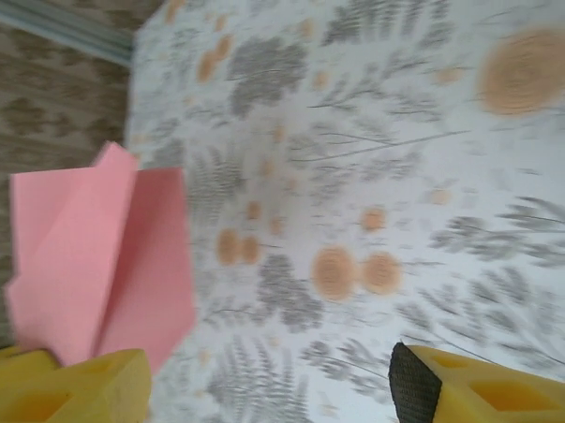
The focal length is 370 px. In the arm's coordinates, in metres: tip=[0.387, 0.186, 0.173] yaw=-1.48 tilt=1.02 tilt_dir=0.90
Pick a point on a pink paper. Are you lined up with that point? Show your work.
Pink paper: at (57, 294)
Where the gripper would land if it went straight down: (499, 322)
Error right in the image ≈ -0.147 m
Error up in the image ≈ 0.019 m
Image right, in the arm's axes = (cos(yaw), sin(yaw)) = (cos(-1.48), sin(-1.48)) = (0.091, -0.996)
Image up, in the arm's axes = (-sin(yaw), cos(yaw)) = (0.996, 0.091)
Move = error right × image right + error up × image up = -0.147 × (0.091, -0.996) + 0.019 × (0.996, 0.091) = (0.006, 0.148) m
Goal = tip + move = (0.387, 0.186) + (0.006, 0.148) = (0.393, 0.334) m
Length of the move = √(0.006² + 0.148²) = 0.148 m
Lined up (within 0.02 m)? 0.148 ≥ 0.02, so no
